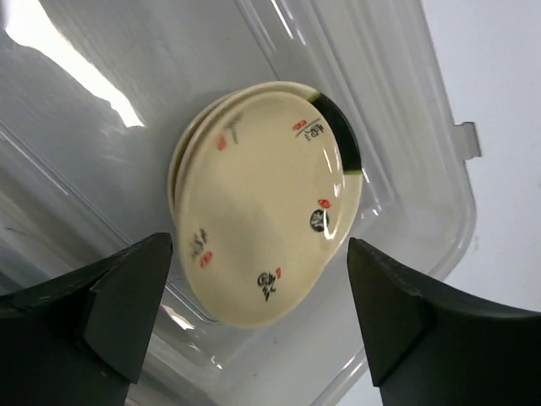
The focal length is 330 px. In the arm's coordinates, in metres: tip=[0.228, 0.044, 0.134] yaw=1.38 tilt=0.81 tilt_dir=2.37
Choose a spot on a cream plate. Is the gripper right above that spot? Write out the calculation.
Cream plate: pixel (262, 199)
Spot straight below the gripper: (206, 210)
Offset right in the picture ≈ 0.042 m
Offset up in the picture ≈ 0.002 m
Picture right, in the arm's axes = (cos(yaw), sin(yaw)) = (cos(1.38), sin(1.38)) = (0.190, 0.982)
Picture up, in the arm's axes = (-sin(yaw), cos(yaw)) = (-0.982, 0.190)
Move = offset right × picture right + offset up × picture up = 0.042 × (0.190, 0.982) + 0.002 × (-0.982, 0.190) = (0.006, 0.042) m
Target = tip + move = (0.228, 0.044) + (0.006, 0.042) = (0.234, 0.086) m
Length of the move = √(0.006² + 0.042²) = 0.042 m
Lined up (within 0.02 m)? 0.042 ≥ 0.02, so no
